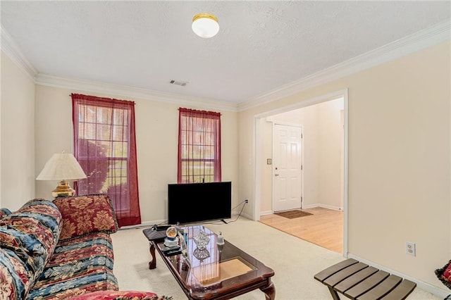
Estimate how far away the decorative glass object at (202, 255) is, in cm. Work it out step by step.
Edge pixels: (194, 257), (207, 249)
True size ≈ 13.9 cm
Size in the image = √((207 − 194)² + (257 − 249)²) = 15 px
Focal length ≈ 220 px
Depth = focal length × true size ÷ size in the image = 220 × 13.9 ÷ 15 = 203.9 cm
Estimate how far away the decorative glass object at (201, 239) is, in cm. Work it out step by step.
Edge pixels: (201, 229), (201, 248)
True size ≈ 18.5 cm
Size in the image = 248 − 229 = 19 px
Depth = focal length × true size ÷ size in the image = 220 × 18.5 ÷ 19 = 214.2 cm
